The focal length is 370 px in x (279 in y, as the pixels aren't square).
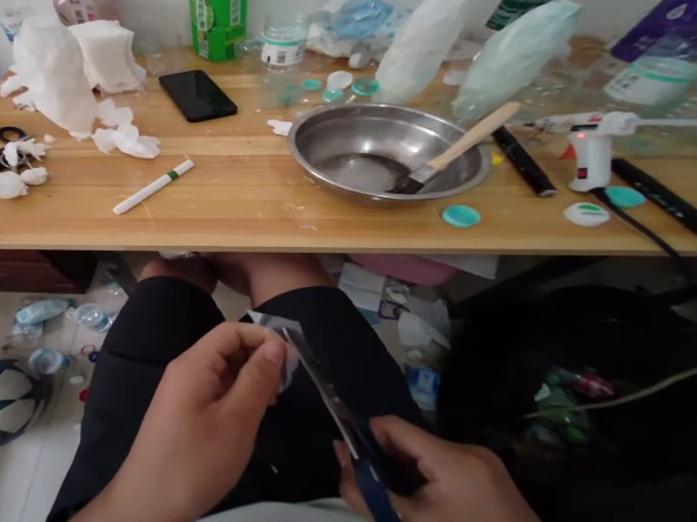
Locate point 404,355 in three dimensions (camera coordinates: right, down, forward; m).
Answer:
(0.112, 0.296, 1.115)

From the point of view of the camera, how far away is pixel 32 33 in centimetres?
22.7

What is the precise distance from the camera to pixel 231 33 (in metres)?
0.506

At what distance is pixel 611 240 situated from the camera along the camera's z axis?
49.3 centimetres

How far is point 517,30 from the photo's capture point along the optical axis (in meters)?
0.434

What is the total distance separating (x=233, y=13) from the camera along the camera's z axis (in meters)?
0.478

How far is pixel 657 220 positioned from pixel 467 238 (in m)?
0.208

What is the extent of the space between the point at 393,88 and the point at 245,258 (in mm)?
409

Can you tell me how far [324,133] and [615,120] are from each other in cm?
27.0

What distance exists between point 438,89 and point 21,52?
1.939ft

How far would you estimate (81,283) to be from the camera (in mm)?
853

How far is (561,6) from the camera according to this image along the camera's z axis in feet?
1.377

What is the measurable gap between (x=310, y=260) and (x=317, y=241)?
0.795ft

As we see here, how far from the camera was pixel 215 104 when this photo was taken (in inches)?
26.32

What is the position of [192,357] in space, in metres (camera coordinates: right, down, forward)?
(-0.084, 0.073, 0.210)

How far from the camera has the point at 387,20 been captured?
51.4 cm

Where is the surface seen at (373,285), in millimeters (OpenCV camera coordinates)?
(57, 85, 1194)
